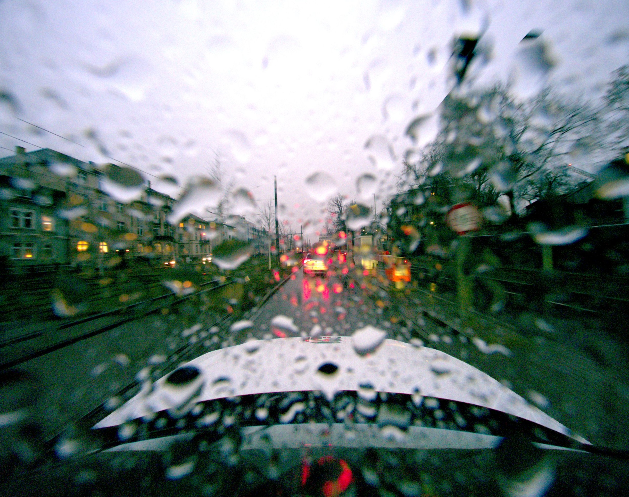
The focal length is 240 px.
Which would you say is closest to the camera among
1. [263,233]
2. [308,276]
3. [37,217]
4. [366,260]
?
[366,260]

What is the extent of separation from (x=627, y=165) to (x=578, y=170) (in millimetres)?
6279

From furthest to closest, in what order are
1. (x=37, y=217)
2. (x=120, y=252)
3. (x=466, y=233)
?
1. (x=120, y=252)
2. (x=37, y=217)
3. (x=466, y=233)

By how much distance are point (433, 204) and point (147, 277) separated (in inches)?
269

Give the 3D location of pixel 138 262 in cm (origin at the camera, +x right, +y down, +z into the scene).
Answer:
(-3543, 299, 4633)

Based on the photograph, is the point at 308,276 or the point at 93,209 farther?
the point at 93,209

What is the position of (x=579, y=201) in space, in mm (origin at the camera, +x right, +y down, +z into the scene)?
(37576, -6490, 33901)

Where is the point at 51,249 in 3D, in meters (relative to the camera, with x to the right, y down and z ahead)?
(-37.99, 0.31, 33.48)

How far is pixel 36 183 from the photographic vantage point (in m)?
35.6

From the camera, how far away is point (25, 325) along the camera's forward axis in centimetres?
533

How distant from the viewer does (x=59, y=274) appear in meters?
30.8

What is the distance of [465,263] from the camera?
698 inches

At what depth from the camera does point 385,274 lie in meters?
8.66

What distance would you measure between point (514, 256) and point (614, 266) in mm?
4687

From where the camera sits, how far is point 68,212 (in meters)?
35.8

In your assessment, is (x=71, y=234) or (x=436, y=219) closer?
(x=436, y=219)

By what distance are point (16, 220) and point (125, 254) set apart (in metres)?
15.3

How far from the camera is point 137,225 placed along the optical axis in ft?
163

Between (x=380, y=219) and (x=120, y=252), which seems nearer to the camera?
(x=380, y=219)

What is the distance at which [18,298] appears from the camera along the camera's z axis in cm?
1013

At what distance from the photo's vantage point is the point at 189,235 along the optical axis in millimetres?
71262

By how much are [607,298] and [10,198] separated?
50.0 meters

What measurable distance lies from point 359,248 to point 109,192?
50979 millimetres
